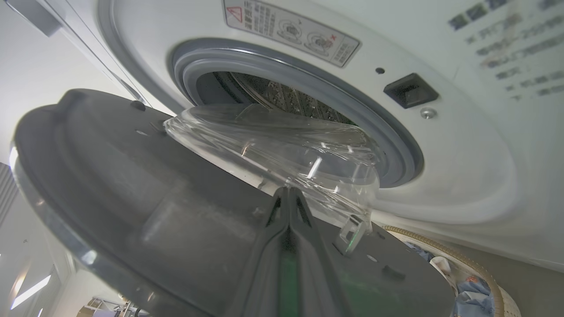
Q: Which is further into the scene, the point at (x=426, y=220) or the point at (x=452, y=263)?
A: the point at (x=452, y=263)
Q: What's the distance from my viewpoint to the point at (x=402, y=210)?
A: 0.329 meters
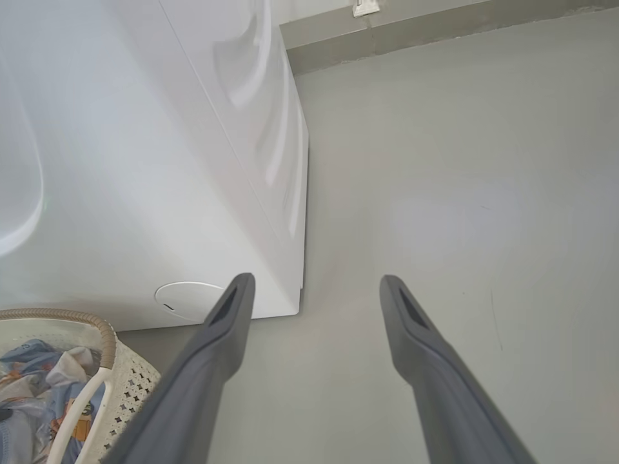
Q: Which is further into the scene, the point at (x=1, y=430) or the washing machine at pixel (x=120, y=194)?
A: the point at (x=1, y=430)
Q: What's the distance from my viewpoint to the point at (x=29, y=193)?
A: 0.247 meters
